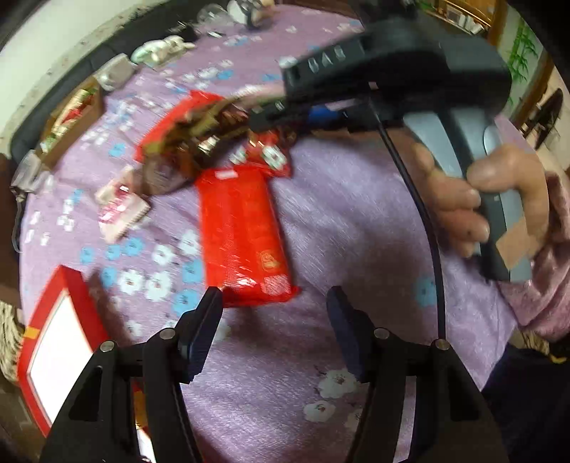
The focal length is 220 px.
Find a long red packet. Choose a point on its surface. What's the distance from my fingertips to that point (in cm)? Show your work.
Where the fingertips would meet: at (273, 291), depth ≈ 13.1 cm
Long red packet: at (244, 254), depth ≈ 13.5 cm
Forward = object depth - fingertip depth = 13.5 - 13.1 = 0.4 cm
Right of the fingertips ≈ -1.8 cm
Down from the fingertips ≈ -2.2 cm
Straight-line distance = √(forward² + right² + down²) = √(0.4² + (-1.8)² + (-2.2)²) = 2.9 cm
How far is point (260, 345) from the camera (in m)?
0.126
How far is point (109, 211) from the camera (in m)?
0.159
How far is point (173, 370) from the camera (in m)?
0.059
